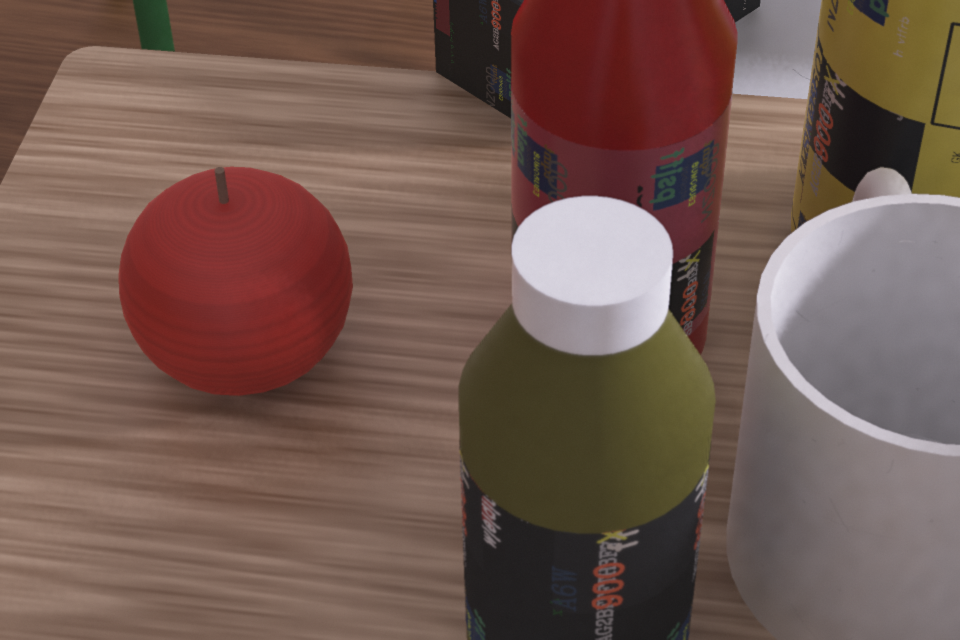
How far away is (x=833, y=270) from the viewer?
1.391 ft

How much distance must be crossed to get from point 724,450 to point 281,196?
0.133 meters

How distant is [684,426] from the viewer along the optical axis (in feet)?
1.149

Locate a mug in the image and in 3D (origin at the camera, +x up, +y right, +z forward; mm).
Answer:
[835, 478], at (-33, 75, 379)

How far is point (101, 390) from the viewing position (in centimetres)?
49.0

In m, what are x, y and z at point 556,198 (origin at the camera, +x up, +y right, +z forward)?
(0.030, 0.019, 0.442)

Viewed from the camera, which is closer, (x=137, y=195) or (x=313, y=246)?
(x=313, y=246)

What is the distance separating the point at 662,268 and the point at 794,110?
254 mm

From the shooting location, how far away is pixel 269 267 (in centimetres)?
45.1

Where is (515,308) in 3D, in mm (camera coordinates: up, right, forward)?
(2, 7, 341)

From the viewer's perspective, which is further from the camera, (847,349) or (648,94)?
(847,349)

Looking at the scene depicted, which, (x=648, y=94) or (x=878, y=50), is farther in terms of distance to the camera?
(x=878, y=50)

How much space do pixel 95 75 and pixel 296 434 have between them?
6.90 inches

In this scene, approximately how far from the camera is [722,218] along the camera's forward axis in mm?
535

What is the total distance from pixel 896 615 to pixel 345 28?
1560mm

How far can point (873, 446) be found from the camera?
1.201 ft

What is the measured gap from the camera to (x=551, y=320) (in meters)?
0.332

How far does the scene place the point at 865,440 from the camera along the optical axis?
0.366 meters
